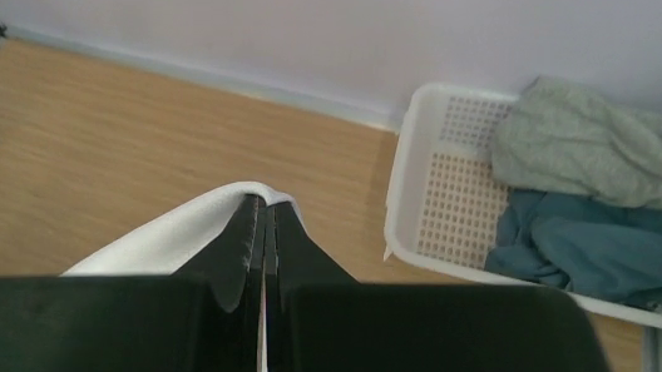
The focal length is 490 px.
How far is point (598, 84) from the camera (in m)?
0.589
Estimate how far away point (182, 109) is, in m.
0.815
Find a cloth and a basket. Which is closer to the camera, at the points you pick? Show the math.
Cloth: at (564, 140), depth ≈ 58.8 cm
Basket: at (446, 202), depth ≈ 67.4 cm
Depths: 58.8 < 67.4
Answer: cloth
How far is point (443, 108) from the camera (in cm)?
67.9
